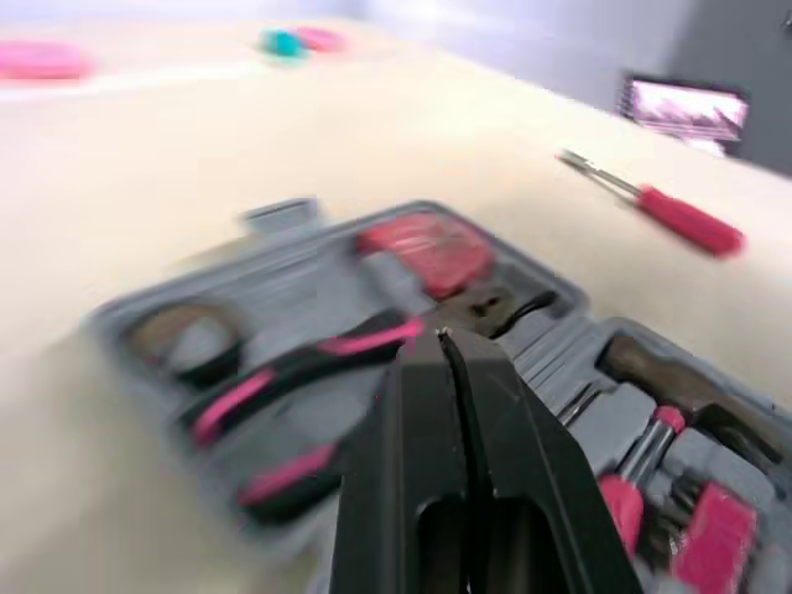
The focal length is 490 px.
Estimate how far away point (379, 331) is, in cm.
19.3
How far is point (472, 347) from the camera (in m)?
0.083
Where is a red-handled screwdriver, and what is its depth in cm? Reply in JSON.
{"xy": [691, 223], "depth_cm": 35.6}
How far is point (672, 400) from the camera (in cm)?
19.7
